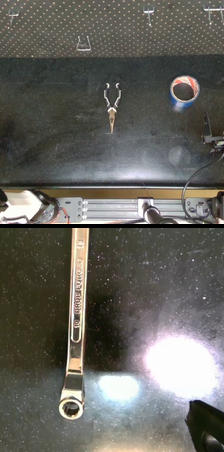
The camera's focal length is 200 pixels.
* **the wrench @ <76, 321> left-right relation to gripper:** Left.
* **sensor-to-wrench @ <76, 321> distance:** 0.15 m.
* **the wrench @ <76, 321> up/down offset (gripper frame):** Up: 0.02 m.
